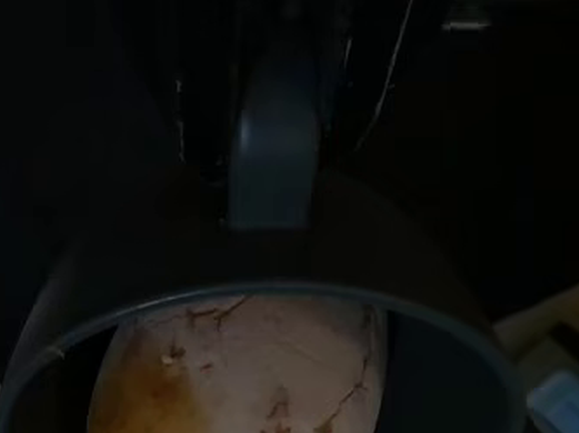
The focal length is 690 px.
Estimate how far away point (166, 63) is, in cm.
7.3
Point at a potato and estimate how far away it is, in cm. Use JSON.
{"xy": [232, 414], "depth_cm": 11.0}
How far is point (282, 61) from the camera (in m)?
0.070
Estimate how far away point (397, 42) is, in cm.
7.0
